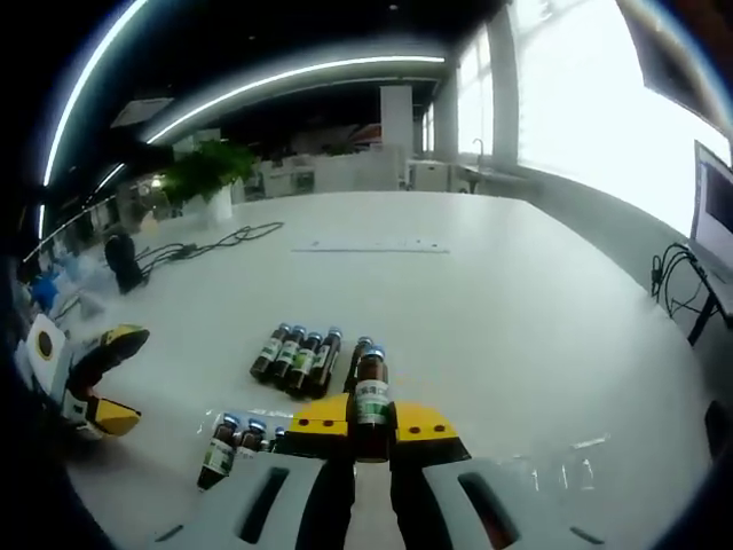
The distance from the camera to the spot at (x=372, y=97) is 143 in.
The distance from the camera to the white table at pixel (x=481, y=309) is 11 in.
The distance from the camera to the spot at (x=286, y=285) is 13 in.
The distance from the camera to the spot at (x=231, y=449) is 5 in.
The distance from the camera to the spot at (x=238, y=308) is 11 in.
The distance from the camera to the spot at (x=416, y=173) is 103 in.
